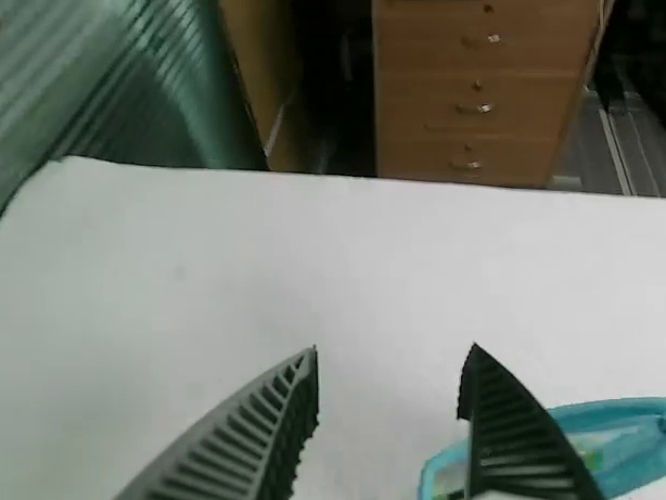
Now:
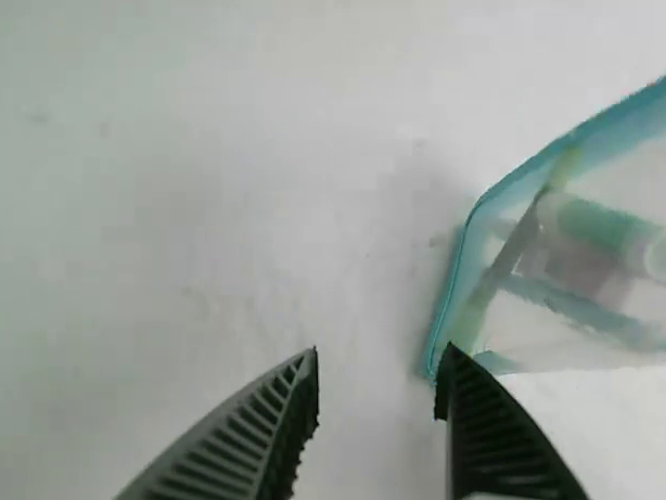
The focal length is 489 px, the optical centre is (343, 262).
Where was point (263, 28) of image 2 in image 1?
[360, 221]
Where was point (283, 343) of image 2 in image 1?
[354, 497]
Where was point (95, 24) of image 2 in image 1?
[234, 202]
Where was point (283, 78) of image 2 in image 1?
[373, 264]
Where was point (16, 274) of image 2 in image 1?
[149, 402]
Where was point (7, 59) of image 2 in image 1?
[163, 221]
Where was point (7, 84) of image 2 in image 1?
[161, 241]
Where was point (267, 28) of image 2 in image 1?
[364, 221]
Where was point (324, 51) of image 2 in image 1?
[407, 245]
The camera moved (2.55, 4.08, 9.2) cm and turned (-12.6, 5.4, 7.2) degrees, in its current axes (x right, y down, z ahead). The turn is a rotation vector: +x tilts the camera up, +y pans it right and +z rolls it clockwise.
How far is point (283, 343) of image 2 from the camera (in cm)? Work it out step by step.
In image 1: (354, 497)
Lens distortion: small
Corrected for the turn = (354, 497) rotated by (12.6, -5.4, -7.2) degrees = (329, 376)
Shift in x = 329 - 283 = 46 px
Pixels from centre = 329 - 343 = -14 px
Depth = (focal length × move right - pixels from centre × move ahead) / shift = (489 × 2.55 - (-14) × 9.2) / 46 = (1246.95 - (-128.8)) / 46 = 1375.75 / 46 = 29.9 cm
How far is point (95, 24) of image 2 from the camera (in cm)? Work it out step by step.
In image 1: (234, 202)
Lens distortion: small
Corrected for the turn = (234, 202) rotated by (12.6, -5.4, -7.2) degrees = (163, 104)
Shift in y = 104 - 24 = 80 px
Pixels from centre = 104 - 262 = -158 px
Depth = (focal length × move down - pixels from centre × move ahead) / shift = (489 × 4.08 - (-158) × 9.2) / 80 = (1995.12 - (-1453.6)) / 80 = 3448.72 / 80 = 43.1 cm
